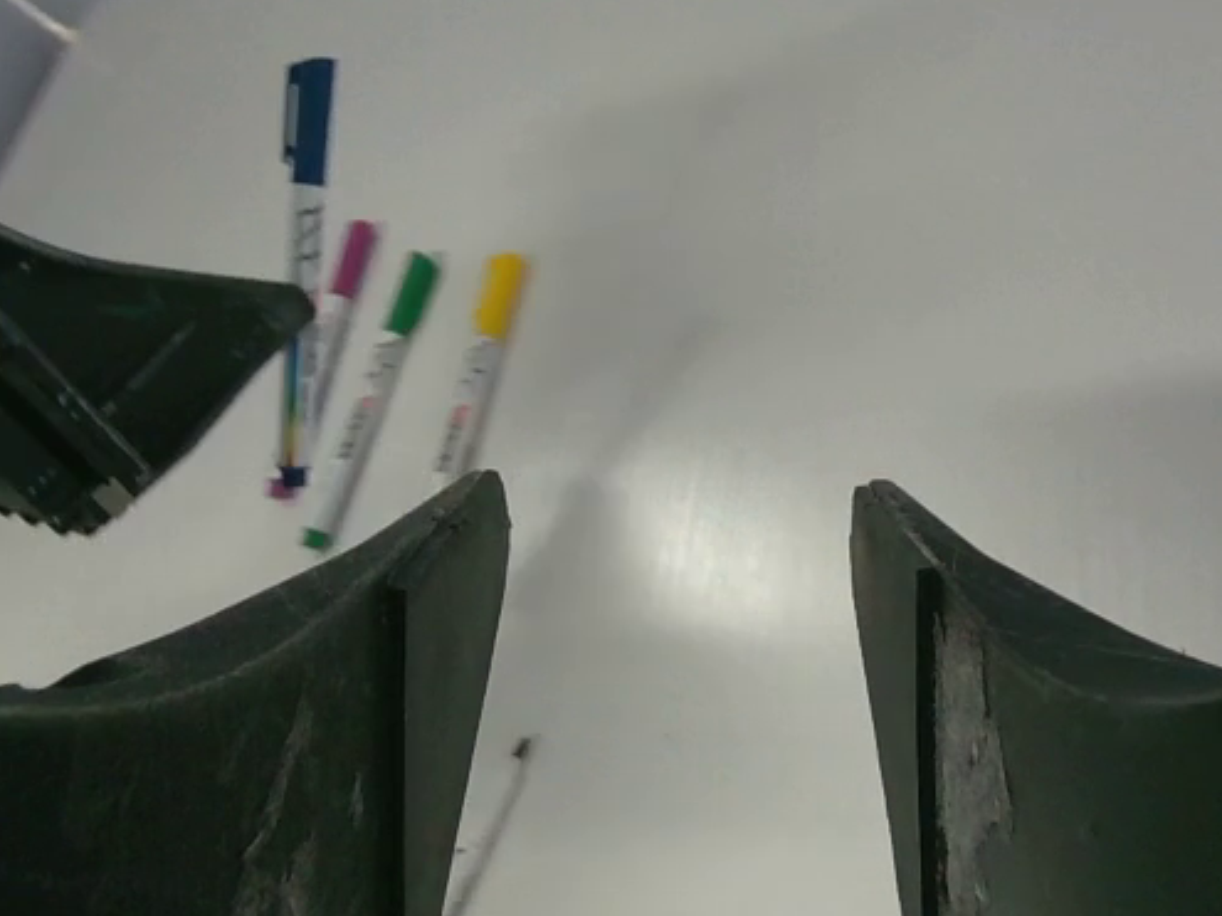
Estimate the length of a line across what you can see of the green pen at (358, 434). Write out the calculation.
Actual span: about 13.7 cm
Edges: (316, 546), (428, 256)
Span in pixels = sqrt((428 - 316)^2 + (546 - 256)^2) = 311 px
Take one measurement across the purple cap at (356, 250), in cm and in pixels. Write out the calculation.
Actual span: about 4.0 cm
Edges: (345, 297), (364, 220)
Span in pixels = sqrt((364 - 345)^2 + (297 - 220)^2) = 79 px
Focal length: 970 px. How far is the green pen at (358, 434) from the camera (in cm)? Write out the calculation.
Distance = focal length * actual span / span in pixels = 970 * 13.7 / 311 = 42.7 cm
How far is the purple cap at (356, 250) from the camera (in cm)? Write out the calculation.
Distance = focal length * actual span / span in pixels = 970 * 4.0 / 79 = 49.1 cm
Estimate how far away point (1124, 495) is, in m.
0.285
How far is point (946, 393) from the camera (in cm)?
32.1
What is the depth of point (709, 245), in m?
0.389
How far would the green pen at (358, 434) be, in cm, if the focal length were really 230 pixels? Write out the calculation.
Distance = focal length * actual span / span in pixels = 230 * 13.7 / 311 = 10.1 cm
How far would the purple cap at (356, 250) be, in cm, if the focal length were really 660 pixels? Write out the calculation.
Distance = focal length * actual span / span in pixels = 660 * 4.0 / 79 = 33.4 cm
